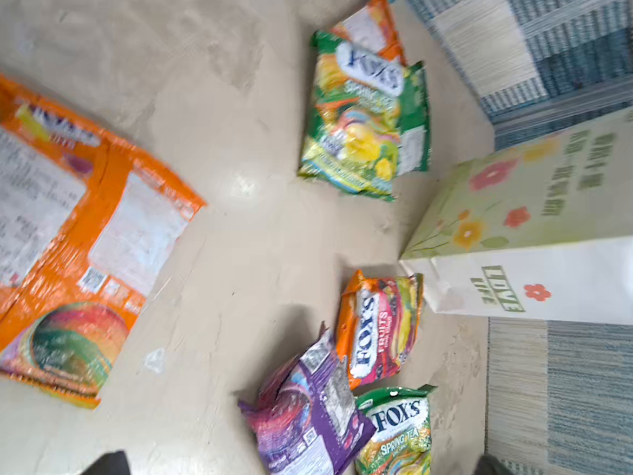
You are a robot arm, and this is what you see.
Rebuilding this photo as paper cutout layers, should the orange packet seen at 10,274 be placed in front of the purple snack packet seen at 313,432? yes
Which way, rightward or leftward in the camera's view, must the purple snack packet seen at 313,432 be slid to knock into the orange packet seen at 10,274? leftward
If the orange packet seen at 10,274 were shoved straight away from the purple snack packet seen at 313,432, which way would it slide in the camera's view, right or left? left
If this photo were rotated 180 degrees, which would then sit nearer the top edge, the purple snack packet seen at 313,432 or the orange packet seen at 10,274? the purple snack packet
